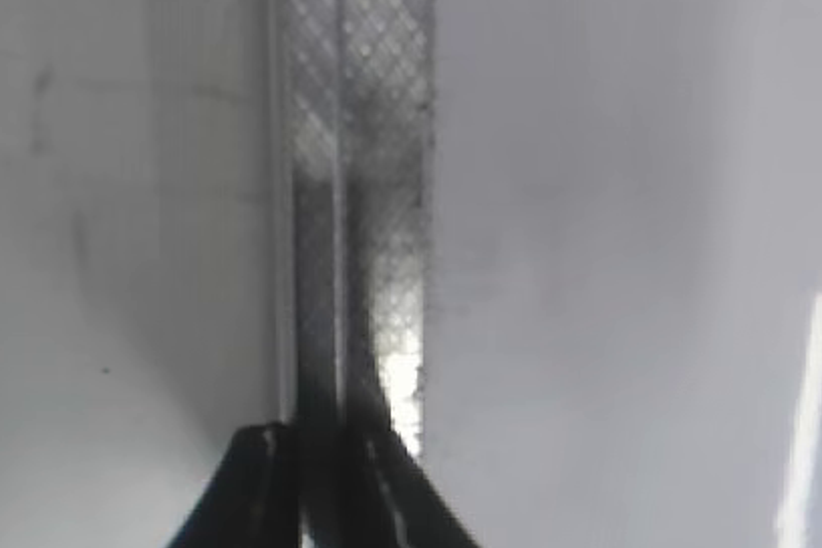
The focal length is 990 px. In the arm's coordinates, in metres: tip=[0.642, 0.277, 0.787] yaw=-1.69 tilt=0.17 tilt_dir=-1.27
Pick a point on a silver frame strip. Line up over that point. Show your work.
Silver frame strip: pixel (353, 91)
Spot straight below the gripper: (296, 482)
Offset right in the picture ≈ 0.005 m
Offset up in the picture ≈ 0.049 m
Picture right, in the arm's axes = (cos(yaw), sin(yaw)) = (cos(-1.69), sin(-1.69)) = (-0.119, -0.993)
Picture up, in the arm's axes = (-sin(yaw), cos(yaw)) = (0.993, -0.119)
Move = offset right × picture right + offset up × picture up = 0.005 × (-0.119, -0.993) + 0.049 × (0.993, -0.119) = (0.048, -0.011) m
New position = tip + move = (0.642, 0.277) + (0.048, -0.011) = (0.690, 0.266) m
Length of the move = √(0.048² + (-0.011)²) = 0.049 m
Already lined up (within 0.02 m)? 0.049 ≥ 0.02, so no
